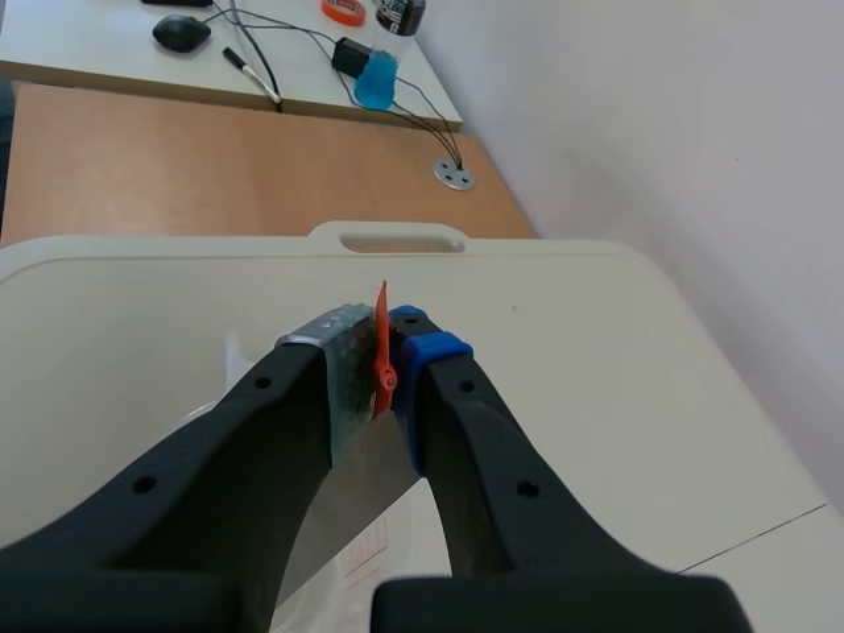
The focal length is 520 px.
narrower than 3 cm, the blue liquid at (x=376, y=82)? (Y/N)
N
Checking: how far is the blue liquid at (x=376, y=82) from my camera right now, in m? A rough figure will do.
0.85 m
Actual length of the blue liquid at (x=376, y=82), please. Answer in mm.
88 mm
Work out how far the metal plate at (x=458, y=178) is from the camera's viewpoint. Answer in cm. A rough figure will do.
86 cm
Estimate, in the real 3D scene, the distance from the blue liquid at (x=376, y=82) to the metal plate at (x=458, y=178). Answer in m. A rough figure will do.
0.21 m
